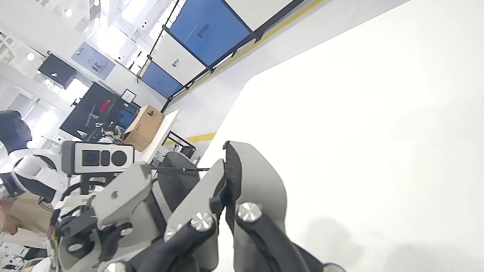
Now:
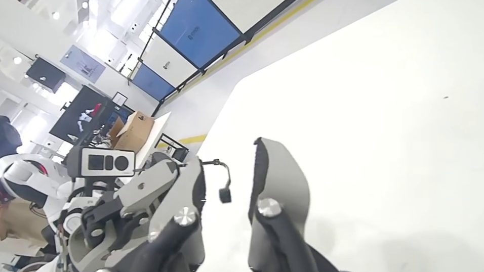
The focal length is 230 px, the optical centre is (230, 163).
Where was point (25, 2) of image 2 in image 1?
[39, 0]
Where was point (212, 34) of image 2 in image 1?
[222, 32]
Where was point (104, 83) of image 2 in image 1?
[113, 80]
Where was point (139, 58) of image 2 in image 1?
[149, 56]
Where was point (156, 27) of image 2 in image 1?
[165, 25]
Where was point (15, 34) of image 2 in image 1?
[29, 30]
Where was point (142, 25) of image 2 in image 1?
[152, 22]
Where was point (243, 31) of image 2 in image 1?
[253, 29]
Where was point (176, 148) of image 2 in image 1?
[183, 146]
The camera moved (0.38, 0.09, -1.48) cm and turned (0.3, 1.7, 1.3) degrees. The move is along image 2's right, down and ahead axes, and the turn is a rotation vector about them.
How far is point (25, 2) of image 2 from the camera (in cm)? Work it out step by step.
In image 1: (39, 0)
Lens distortion: too large to triangulate
Depth ~ 400.2 cm
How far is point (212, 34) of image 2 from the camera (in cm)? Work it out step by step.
In image 1: (222, 32)
Lens distortion: small
Corrected for the turn = (222, 32) rotated by (-0.3, -1.7, -1.3) degrees = (212, 34)
Disparity in x = 212 - 212 = 0 px, too small to triangulate
Depth ~ 308.5 cm
